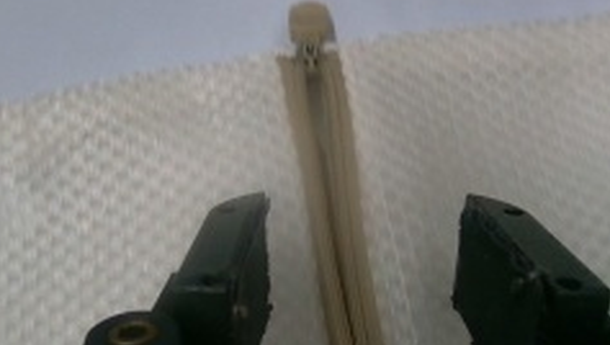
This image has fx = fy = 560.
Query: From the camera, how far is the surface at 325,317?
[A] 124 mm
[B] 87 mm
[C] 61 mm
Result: [A] 124 mm
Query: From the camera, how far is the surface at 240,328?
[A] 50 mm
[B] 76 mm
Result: [B] 76 mm
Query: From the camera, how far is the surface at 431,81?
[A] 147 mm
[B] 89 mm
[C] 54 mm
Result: [A] 147 mm
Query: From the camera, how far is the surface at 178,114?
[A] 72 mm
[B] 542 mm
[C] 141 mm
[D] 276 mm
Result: [C] 141 mm
